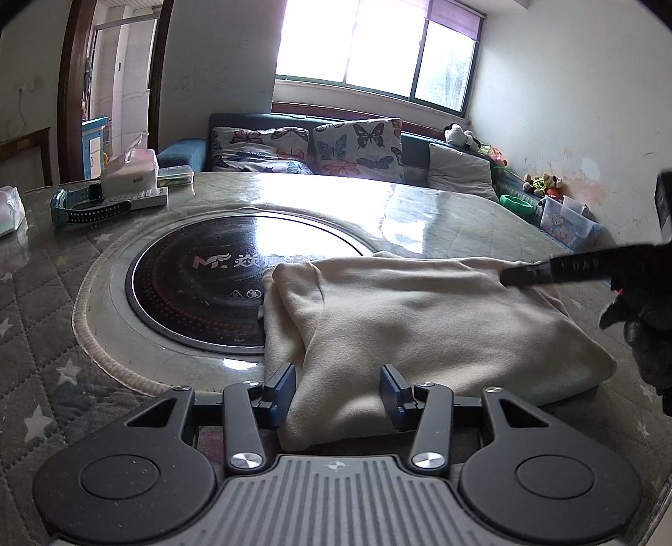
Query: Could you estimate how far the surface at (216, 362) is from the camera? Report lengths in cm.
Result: 17.9 cm.
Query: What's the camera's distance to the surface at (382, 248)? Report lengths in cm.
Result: 34.5 cm.
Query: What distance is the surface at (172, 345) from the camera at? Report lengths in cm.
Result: 18.3 cm.
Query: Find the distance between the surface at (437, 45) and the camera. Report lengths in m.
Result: 2.295 m.
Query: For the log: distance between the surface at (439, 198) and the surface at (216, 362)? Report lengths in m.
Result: 0.567 m.
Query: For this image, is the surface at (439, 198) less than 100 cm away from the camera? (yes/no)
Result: Yes.
